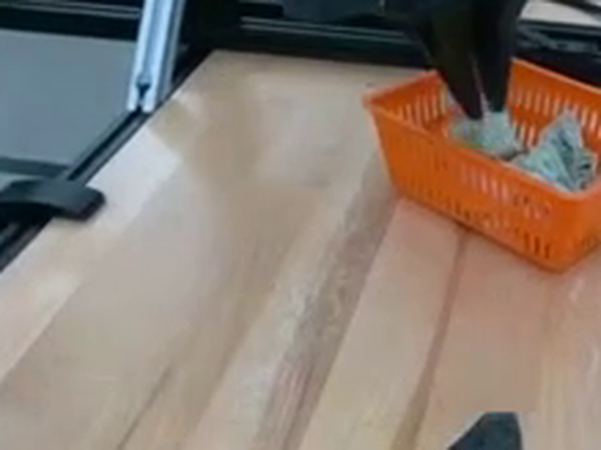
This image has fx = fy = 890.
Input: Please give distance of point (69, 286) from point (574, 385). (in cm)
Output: approx. 25.5 cm
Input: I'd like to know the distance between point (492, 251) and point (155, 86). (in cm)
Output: approx. 28.2 cm
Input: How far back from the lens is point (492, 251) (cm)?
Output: approx. 47.5 cm
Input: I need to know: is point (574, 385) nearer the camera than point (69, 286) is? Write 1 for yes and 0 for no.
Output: 1
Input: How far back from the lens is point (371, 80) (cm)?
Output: approx. 66.5 cm
